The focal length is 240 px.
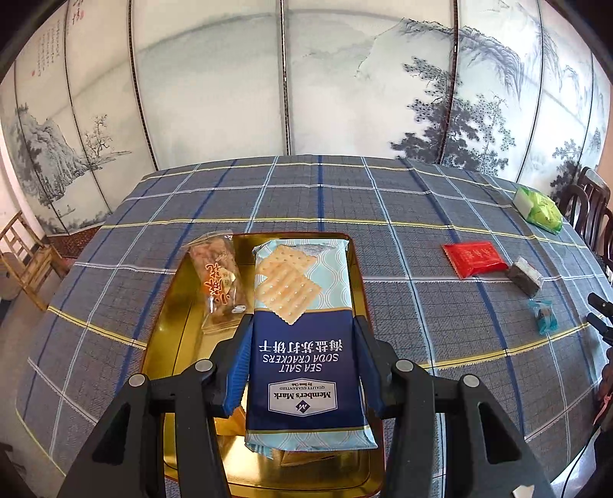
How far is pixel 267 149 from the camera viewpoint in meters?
0.677

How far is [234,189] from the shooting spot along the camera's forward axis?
0.427 metres

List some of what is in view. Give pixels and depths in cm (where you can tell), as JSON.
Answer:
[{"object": "flat red packet", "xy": [475, 259], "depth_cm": 26.4}, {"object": "little teal-wrapped sweet", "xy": [544, 314]}, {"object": "table", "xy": [402, 199], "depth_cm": 39.0}, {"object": "gold tin", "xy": [169, 307], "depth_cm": 19.2}, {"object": "small dark wrapped block", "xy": [525, 276]}, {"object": "green tissue pack", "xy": [540, 209]}]

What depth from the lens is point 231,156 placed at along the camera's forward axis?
0.691 metres

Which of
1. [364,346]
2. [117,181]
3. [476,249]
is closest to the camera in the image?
[364,346]

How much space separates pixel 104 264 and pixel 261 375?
14.90 inches

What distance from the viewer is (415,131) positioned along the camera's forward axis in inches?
23.37

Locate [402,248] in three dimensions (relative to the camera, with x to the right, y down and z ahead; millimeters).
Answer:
(132, -17, 302)

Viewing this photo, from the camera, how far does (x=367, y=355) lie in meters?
0.086

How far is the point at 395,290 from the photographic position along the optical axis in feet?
0.827

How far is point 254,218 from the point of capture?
0.356 meters

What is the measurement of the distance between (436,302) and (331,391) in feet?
0.661

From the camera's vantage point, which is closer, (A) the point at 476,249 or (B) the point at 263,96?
(A) the point at 476,249

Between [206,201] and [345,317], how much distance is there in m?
0.376

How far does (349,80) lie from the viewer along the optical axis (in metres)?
0.508

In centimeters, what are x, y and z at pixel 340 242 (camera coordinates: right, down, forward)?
(2.1, -1.1, 14.3)

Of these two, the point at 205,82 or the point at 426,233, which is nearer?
the point at 426,233

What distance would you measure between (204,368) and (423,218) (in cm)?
37.5
